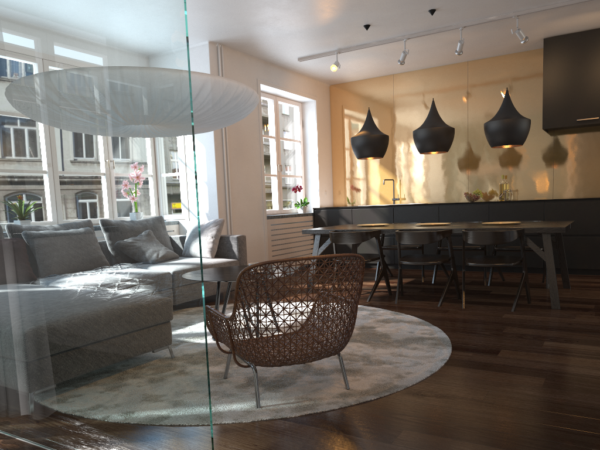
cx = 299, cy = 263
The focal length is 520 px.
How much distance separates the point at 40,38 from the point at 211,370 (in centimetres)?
189

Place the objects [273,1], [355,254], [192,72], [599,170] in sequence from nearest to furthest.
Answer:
[355,254]
[192,72]
[273,1]
[599,170]

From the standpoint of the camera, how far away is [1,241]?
211cm

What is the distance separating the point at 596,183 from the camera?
21.1ft

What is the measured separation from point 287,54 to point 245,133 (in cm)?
111

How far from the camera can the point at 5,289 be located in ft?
7.01

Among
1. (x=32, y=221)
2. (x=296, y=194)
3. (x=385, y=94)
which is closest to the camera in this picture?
(x=32, y=221)

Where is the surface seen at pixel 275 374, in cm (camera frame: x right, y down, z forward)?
(-14, 62, 290)

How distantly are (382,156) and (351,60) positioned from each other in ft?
6.39

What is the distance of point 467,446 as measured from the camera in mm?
1989

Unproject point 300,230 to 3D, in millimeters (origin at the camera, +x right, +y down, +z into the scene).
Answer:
(4, -484, 7507)

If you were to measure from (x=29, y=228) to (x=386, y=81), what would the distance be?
6.65m

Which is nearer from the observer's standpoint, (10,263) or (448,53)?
(10,263)

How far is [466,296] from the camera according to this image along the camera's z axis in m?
4.99

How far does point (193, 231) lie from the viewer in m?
1.56

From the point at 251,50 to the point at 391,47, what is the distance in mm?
1686

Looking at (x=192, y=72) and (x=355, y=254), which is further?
(x=192, y=72)

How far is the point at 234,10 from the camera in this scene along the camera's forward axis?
16.1 ft

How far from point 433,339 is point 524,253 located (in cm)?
148

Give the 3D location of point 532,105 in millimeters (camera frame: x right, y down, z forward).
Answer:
(3012, -2046, 6700)

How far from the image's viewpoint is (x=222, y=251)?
5.50 meters

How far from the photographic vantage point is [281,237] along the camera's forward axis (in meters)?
7.09

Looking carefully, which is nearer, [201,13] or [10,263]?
[10,263]
